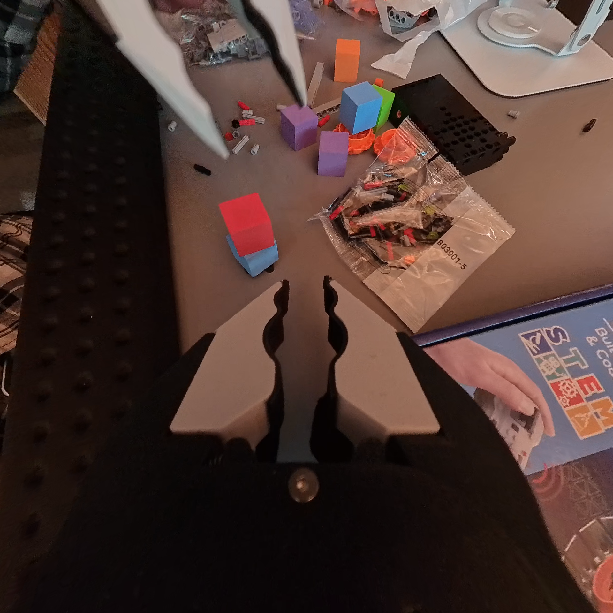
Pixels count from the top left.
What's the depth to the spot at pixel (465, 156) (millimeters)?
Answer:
Approximately 218 mm.
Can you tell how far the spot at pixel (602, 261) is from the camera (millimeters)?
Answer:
Approximately 209 mm.
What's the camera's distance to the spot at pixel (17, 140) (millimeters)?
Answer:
Approximately 1269 mm.
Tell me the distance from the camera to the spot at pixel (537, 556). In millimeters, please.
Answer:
Approximately 44 mm.
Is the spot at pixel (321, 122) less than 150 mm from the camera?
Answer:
No.
